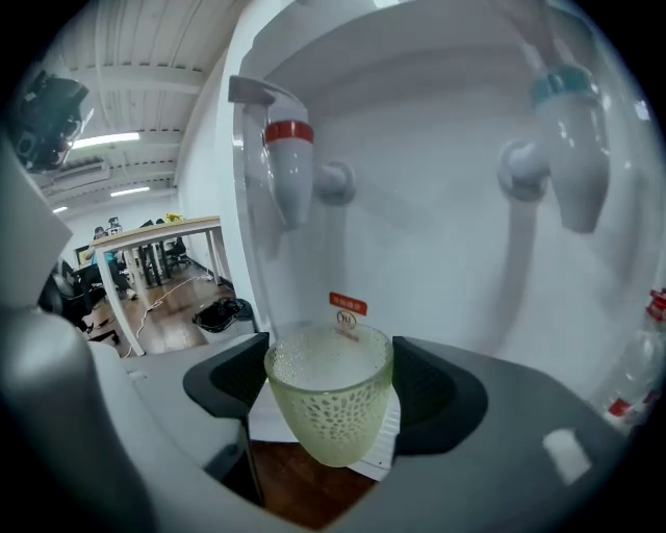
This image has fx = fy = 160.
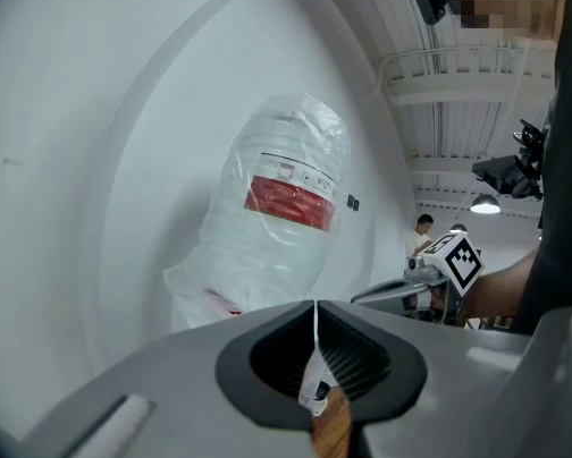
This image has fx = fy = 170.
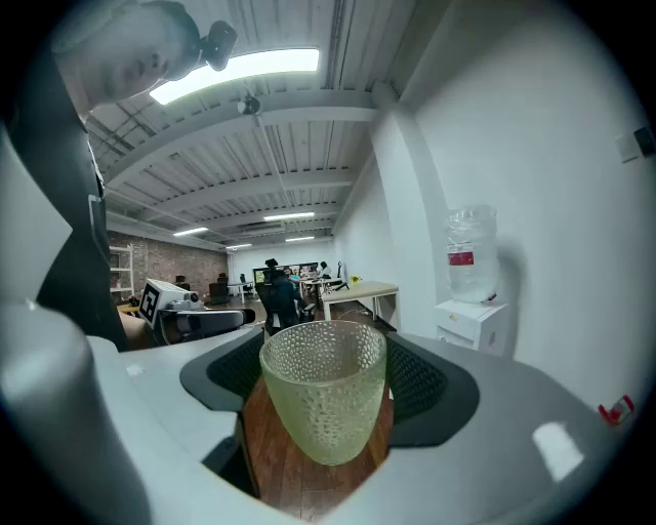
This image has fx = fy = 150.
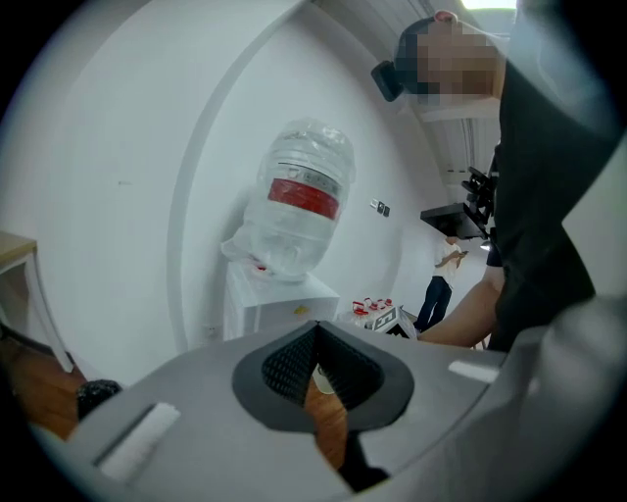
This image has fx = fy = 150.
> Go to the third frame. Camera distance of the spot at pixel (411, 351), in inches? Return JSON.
{"answer_in": 2.4}
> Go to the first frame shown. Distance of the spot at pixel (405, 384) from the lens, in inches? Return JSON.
{"answer_in": 2.4}
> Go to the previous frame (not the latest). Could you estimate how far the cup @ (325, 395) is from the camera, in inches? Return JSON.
{"answer_in": 2.1}
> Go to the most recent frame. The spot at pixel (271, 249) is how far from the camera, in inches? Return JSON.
{"answer_in": 14.1}
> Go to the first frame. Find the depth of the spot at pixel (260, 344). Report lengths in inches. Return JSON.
{"answer_in": 2.9}
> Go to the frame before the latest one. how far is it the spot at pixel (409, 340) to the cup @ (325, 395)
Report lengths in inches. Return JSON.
{"answer_in": 1.9}
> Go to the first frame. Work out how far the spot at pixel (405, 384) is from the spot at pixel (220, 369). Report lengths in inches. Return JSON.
{"answer_in": 3.3}
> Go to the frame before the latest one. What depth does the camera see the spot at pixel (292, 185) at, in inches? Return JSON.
{"answer_in": 120.2}
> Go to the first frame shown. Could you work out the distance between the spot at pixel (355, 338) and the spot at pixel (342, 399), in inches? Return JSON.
{"answer_in": 1.8}
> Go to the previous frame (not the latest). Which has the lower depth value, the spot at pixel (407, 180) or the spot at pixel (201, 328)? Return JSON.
{"answer": "spot at pixel (201, 328)"}
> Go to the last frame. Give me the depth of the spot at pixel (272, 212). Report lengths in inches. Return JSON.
{"answer_in": 13.5}
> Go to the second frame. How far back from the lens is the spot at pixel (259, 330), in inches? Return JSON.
{"answer_in": 2.9}
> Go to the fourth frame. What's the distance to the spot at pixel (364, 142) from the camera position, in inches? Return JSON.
{"answer_in": 37.3}
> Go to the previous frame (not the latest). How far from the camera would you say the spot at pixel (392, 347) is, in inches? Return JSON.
{"answer_in": 3.0}
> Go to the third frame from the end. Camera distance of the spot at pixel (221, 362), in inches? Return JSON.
{"answer_in": 2.1}
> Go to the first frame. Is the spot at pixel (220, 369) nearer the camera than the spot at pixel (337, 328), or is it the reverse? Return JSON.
{"answer": "spot at pixel (220, 369)"}
